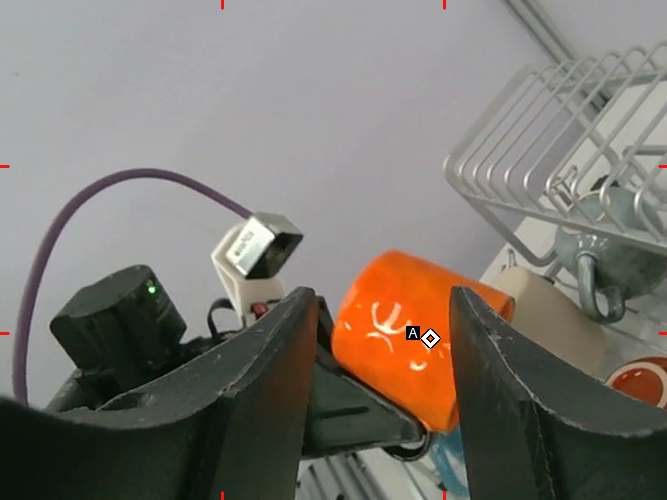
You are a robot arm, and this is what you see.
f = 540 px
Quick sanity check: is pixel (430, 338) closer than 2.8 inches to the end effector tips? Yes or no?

no

